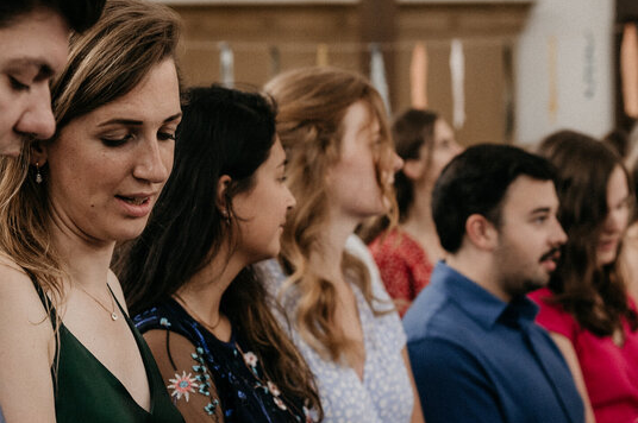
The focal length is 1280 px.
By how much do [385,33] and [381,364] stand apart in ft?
19.2

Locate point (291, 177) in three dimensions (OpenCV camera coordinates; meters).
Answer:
(-0.06, -0.07, 2.74)

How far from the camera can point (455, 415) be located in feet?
9.41

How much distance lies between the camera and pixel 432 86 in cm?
919

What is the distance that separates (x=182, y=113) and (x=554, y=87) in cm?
679

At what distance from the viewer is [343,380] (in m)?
2.49

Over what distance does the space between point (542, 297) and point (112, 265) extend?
1.50 m

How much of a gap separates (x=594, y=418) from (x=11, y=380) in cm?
212

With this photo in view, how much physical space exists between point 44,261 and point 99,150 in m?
0.17

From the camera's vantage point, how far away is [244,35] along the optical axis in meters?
9.32

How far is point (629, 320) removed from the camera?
3.57 metres

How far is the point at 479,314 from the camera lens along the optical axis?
9.81ft

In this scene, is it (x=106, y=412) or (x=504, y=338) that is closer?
(x=106, y=412)

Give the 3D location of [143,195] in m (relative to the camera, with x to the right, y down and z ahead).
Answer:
(-0.24, -0.02, 1.77)

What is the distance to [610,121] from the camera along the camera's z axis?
9313 mm

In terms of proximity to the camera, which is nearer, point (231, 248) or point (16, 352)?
point (16, 352)

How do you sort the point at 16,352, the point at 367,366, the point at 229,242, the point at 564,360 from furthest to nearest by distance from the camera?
the point at 564,360 → the point at 367,366 → the point at 229,242 → the point at 16,352

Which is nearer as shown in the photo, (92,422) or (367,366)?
(92,422)

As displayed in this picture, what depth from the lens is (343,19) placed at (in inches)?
370

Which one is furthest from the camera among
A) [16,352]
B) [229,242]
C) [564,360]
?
[564,360]

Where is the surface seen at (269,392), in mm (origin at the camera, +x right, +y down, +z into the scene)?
(-83, 304, 2145)

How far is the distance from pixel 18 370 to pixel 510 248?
5.59 feet

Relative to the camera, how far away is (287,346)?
234 cm
